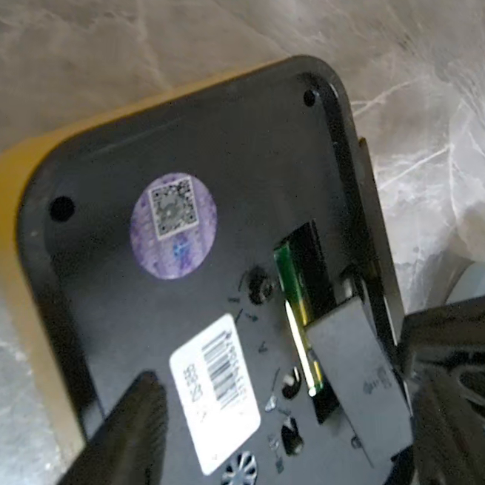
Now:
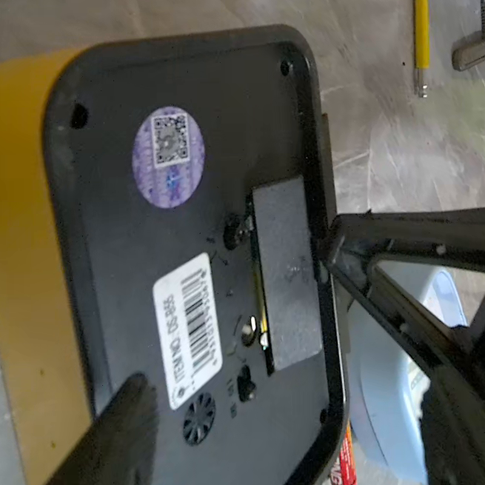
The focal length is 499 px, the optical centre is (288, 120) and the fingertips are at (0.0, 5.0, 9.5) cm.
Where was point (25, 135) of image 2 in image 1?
[10, 237]
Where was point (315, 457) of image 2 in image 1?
out of view
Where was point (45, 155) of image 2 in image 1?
[22, 261]
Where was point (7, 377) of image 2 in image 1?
[57, 435]
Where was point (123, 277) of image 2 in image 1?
[132, 355]
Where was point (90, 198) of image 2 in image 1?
[83, 287]
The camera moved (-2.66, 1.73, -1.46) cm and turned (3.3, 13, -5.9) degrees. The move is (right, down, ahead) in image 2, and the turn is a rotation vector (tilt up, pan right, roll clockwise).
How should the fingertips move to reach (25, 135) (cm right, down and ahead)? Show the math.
Same point in image 1: (10, 237)
Lens distortion: small
Without the rotation = (10, 237) rotated by (-3.3, -13, 5.9) degrees = (-185, 250)
Disparity in x = -185 - 25 = -210 px
Pixels from centre = -185 - 288 = -473 px
Depth = (focal length * move right - pixels from centre * move ahead) / disparity = (499 * (-2.66) - (-473) * (-1.46)) / (-210) = (-1327.34 - 690.58) / (-210) = -2017.92 / (-210) = 9.6 cm
Right of the camera = (x - centre x) * depth / focal length = (25 - 288) * 9.6 / 499 = -5.1 cm
Down from the camera = (y - centre y) * depth / focal length = (135 - 120) * 9.6 / 499 = 0.3 cm
From the fingertips = (right, down, depth) - fingertips = (-5.1, 0.3, 9.6) - (0.0, 5.0, 9.5) = (-5.1, -4.7, 0.1) cm
Would the fingertips close on that exact spot? no
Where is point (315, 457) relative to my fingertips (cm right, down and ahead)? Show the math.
Same point in image 1: out of view, so can't triangulate
Depth ~ 16.8 cm
Right of the camera ~ 0.9 cm
Down from the camera ~ 10.6 cm
From the fingertips = (right, down, depth) - fingertips = (0.9, 10.6, 16.8) - (0.0, 5.0, 9.5) = (0.9, 5.6, 7.3) cm
Would the fingertips close on that exact spot? no
